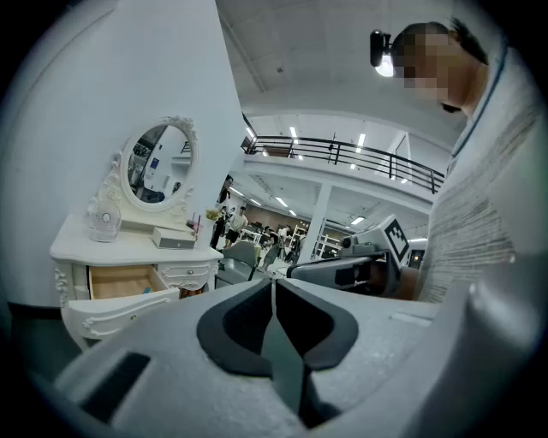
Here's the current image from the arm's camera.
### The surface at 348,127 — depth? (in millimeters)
3393mm

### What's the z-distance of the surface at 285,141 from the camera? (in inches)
152.9in

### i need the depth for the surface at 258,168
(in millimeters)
3648mm

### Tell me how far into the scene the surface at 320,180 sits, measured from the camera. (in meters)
2.987m

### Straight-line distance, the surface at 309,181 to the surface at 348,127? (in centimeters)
251.8cm

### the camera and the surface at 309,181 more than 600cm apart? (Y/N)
N

